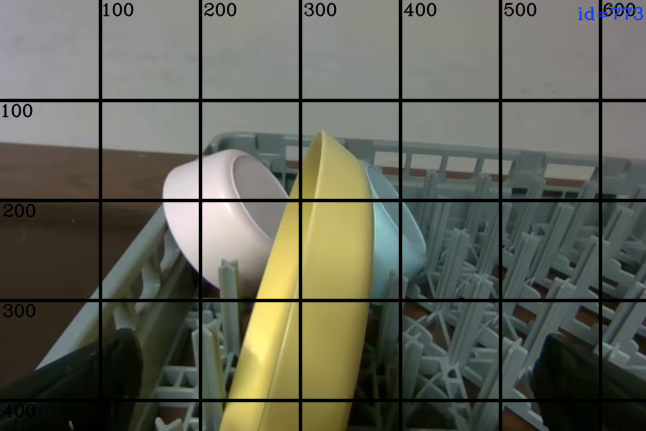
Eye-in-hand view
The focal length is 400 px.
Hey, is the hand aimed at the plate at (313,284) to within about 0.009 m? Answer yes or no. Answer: no
